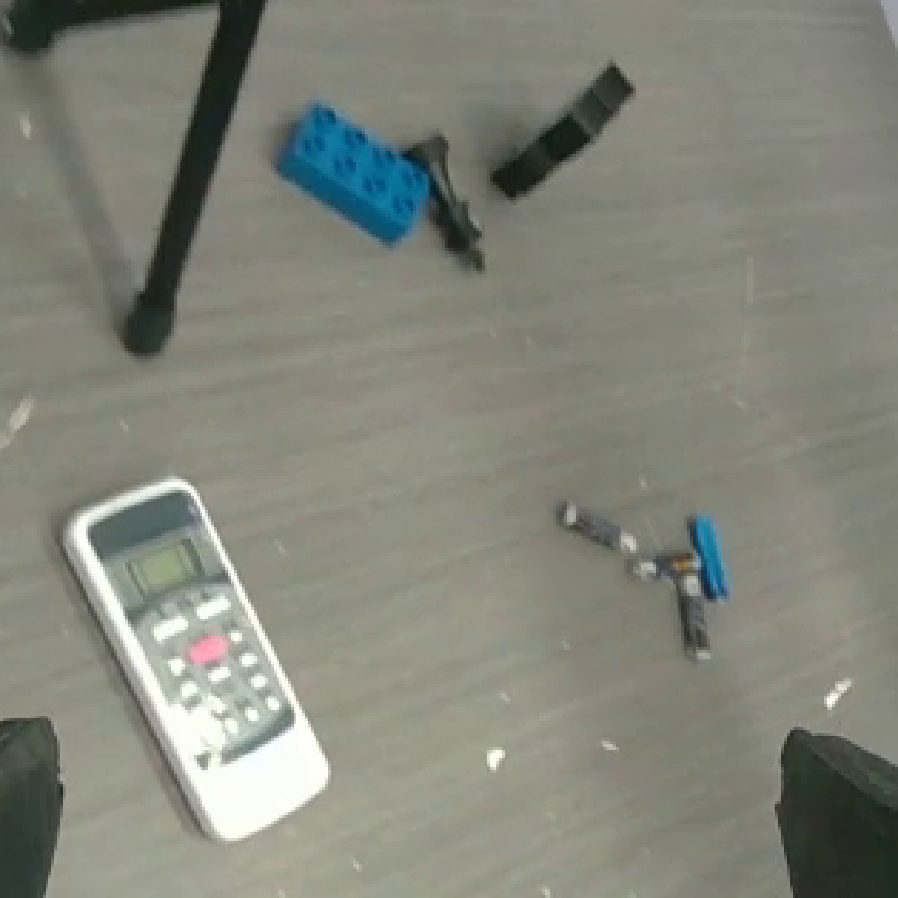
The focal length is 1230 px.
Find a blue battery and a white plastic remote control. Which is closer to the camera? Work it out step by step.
Blue battery: at (699, 525), depth: about 63.5 cm
White plastic remote control: at (163, 585), depth: about 46.0 cm
Compare the depths: 46.0 < 63.5
Closer to the camera: white plastic remote control
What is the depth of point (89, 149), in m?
0.499
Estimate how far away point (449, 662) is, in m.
0.539
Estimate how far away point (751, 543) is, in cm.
66.1
